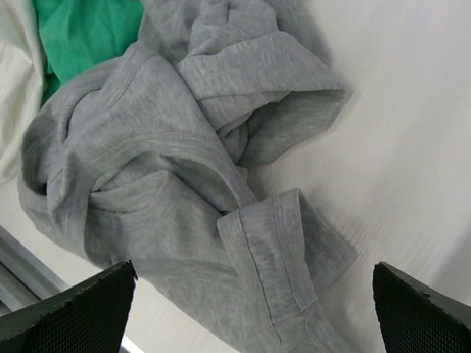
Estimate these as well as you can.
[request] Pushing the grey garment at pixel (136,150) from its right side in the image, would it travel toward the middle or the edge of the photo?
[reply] The edge
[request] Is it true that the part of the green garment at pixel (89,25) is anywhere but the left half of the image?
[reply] No
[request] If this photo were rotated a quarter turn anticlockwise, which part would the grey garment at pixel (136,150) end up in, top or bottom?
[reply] Bottom
